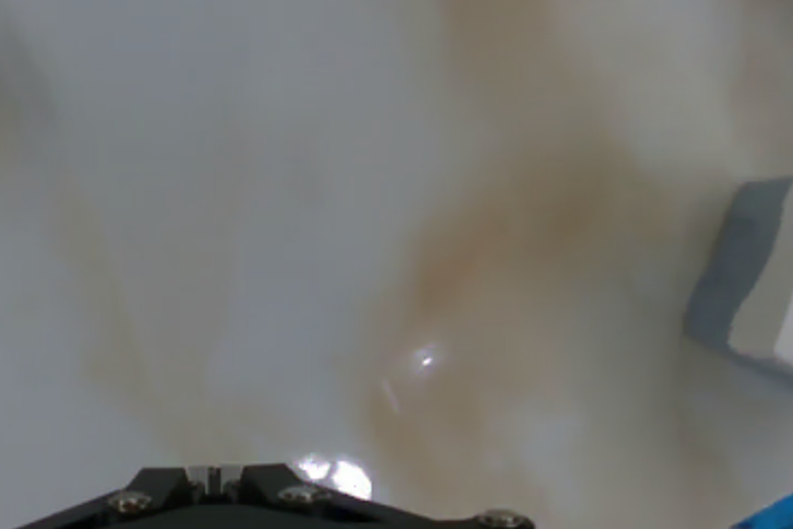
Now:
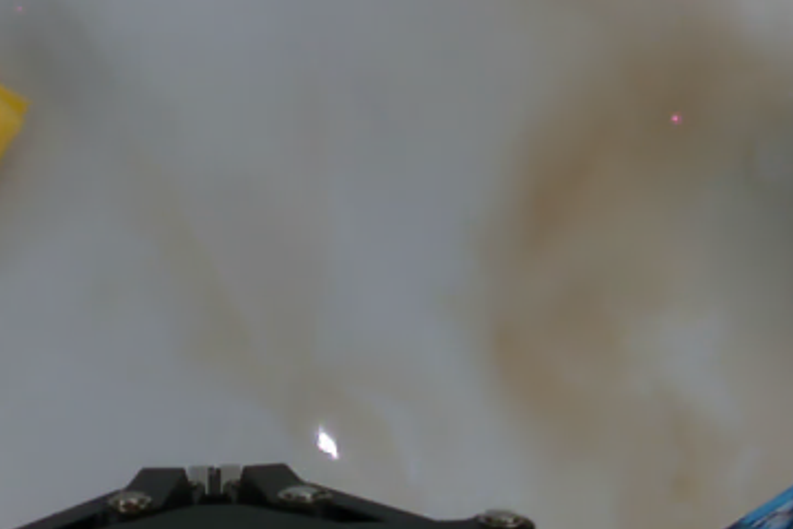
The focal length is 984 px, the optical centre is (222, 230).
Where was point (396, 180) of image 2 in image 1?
[299, 245]
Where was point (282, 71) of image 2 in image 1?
[211, 130]
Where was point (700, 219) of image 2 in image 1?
[573, 323]
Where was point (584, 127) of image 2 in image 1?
[479, 223]
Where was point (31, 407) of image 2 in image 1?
out of view
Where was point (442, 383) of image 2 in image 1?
[314, 437]
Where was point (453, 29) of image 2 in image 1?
[372, 115]
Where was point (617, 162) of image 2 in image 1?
[504, 259]
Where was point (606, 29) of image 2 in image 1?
[512, 136]
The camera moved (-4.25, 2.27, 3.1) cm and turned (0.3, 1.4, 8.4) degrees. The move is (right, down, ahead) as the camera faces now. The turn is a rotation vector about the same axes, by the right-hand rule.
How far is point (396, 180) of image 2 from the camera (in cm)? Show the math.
Match in image 1: (299, 245)
Lens distortion: small
With the camera's turn undone = (299, 245) rotated by (-0.3, -1.4, -8.4) degrees = (277, 240)
Disparity in x = 277 - 396 = -119 px
Pixels from centre = 277 - 222 = 55 px
Depth = (focal length * move right - pixels from centre * move ahead) / disparity = (984 * (-4.25) - 55 * 3.1) / (-119) = (-4182 - 170.5) / (-119) = -4352.5 / (-119) = 36.6 cm
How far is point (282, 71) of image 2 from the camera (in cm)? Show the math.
Match in image 1: (211, 130)
Lens distortion: small
With the camera's turn undone = (211, 130) rotated by (-0.3, -1.4, -8.4) degrees = (173, 140)
Disparity in x = 173 - 282 = -109 px
Pixels from centre = 173 - 222 = -49 px
Depth = (focal length * move right - pixels from centre * move ahead) / disparity = (984 * (-4.25) - (-49) * 3.1) / (-109) = (-4182 - (-151.9)) / (-109) = -4030.1 / (-109) = 37.0 cm
